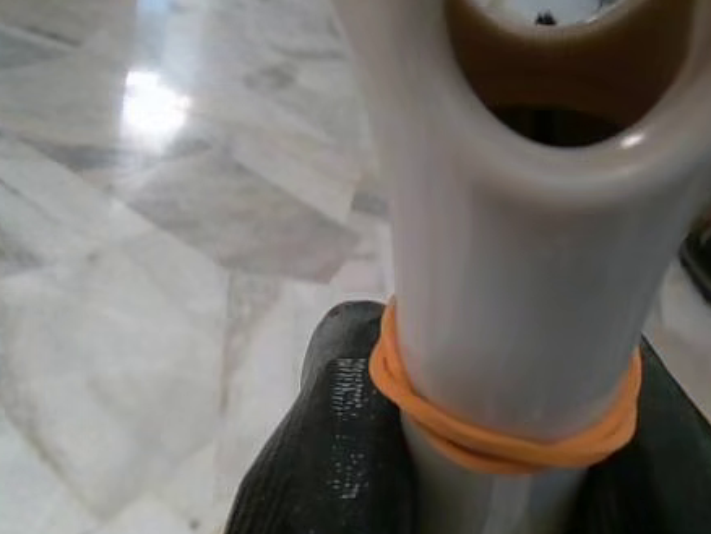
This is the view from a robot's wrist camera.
the spot at pixel (x=60, y=344) depth from viewpoint: 98.6 cm
est. distance the spot at pixel (x=299, y=305) to the spot at pixel (x=166, y=218): 29.9 cm
the spot at pixel (x=155, y=190) camera depth: 130.0 cm
depth at the spot at pixel (x=299, y=305): 118.8 cm
estimated 3D distance, the spot at pixel (x=155, y=190) to the spot at pixel (x=521, y=200): 131.1 cm
